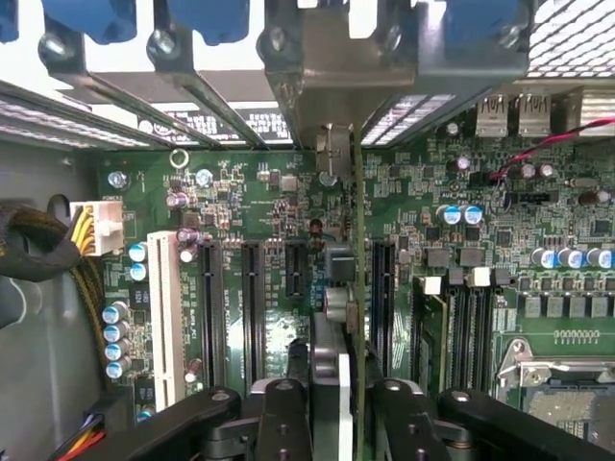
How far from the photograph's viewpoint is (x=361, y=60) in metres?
0.07

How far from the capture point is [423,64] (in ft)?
0.22

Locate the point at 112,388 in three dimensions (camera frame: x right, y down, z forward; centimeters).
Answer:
(-9.6, 7.6, 18.6)

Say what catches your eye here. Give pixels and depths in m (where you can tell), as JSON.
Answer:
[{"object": "green motherboard", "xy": [240, 192], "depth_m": 0.177}, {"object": "gpu", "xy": [342, 288]}]

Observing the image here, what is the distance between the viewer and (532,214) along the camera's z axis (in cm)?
17.6

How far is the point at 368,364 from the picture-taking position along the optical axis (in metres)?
0.12

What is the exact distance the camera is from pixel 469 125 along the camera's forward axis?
0.534 ft

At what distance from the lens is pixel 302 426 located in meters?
0.08

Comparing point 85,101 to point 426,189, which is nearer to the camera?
point 85,101

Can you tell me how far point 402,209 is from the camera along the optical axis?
6.97 inches

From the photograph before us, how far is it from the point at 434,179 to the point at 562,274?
0.252ft

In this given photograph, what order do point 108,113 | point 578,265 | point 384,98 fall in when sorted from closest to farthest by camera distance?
point 384,98 → point 108,113 → point 578,265

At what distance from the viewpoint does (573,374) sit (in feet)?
0.60

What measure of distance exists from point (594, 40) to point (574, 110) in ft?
0.18

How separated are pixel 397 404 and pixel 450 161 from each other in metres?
0.12

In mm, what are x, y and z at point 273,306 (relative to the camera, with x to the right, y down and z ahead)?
(-16, 35, 182)

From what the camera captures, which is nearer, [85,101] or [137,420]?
[85,101]

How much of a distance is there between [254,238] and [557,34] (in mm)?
133
